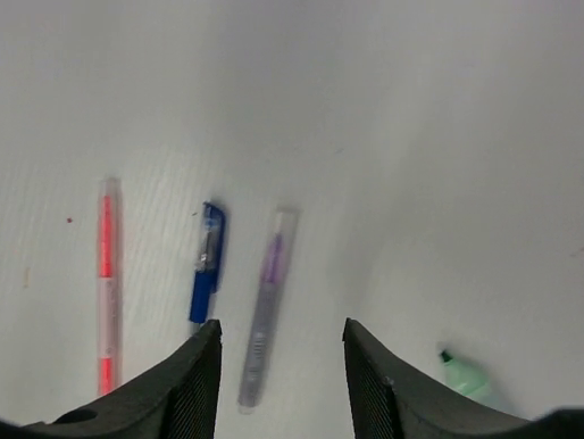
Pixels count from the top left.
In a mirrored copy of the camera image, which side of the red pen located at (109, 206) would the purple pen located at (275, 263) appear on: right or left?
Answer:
left
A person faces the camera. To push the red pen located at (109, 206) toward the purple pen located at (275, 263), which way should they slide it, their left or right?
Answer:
left
